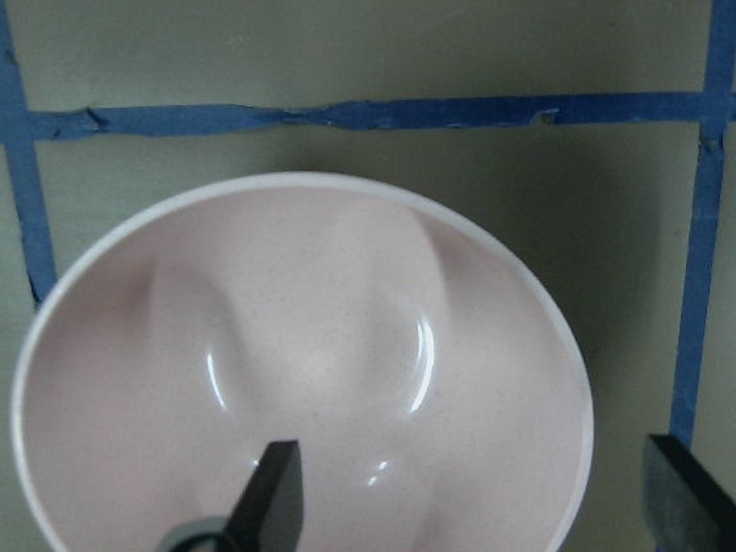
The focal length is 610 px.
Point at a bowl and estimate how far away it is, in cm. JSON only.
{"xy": [329, 312], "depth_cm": 21.7}
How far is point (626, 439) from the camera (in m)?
0.241
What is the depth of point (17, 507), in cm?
24.3
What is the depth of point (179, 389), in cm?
21.0
